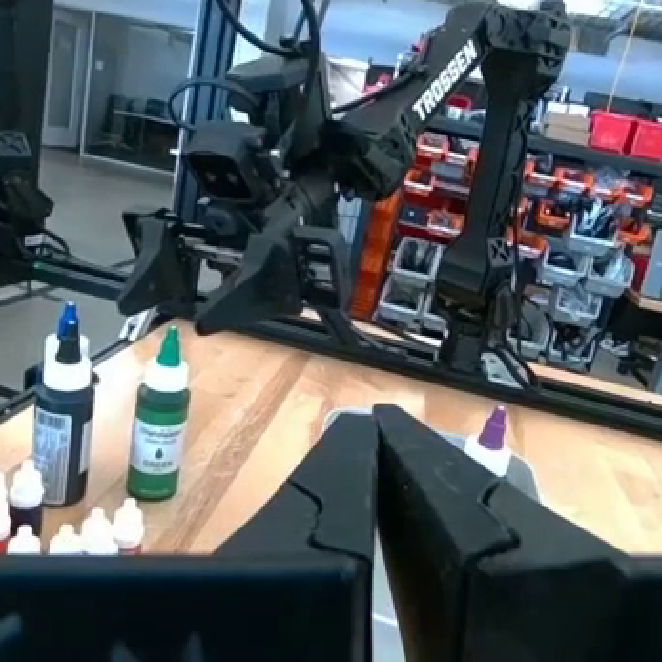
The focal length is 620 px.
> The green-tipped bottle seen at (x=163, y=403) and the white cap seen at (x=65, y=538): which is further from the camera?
The green-tipped bottle is the farther one.
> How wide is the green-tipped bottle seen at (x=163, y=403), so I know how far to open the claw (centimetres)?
Something like 3.3 centimetres.
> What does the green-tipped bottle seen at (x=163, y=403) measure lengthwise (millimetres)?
I'd say 120 millimetres.
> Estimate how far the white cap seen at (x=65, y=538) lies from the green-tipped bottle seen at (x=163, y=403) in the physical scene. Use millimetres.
About 110 millimetres apart.
